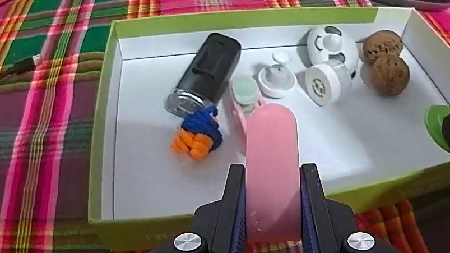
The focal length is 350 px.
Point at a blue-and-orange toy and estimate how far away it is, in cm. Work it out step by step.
Pixel: (198, 134)
Edge pixels: (174, 150), (217, 121)
Size in the image = sqrt((217 - 174)**2 + (150 - 121)**2) = 52 px
Physical size ~ 2.9 cm
Distance from the camera = focal length * physical size / size in the image = 350 * 2.9 / 52 = 19.5 cm
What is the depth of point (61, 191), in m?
0.160
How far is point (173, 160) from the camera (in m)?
0.183
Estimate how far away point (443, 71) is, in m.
0.243
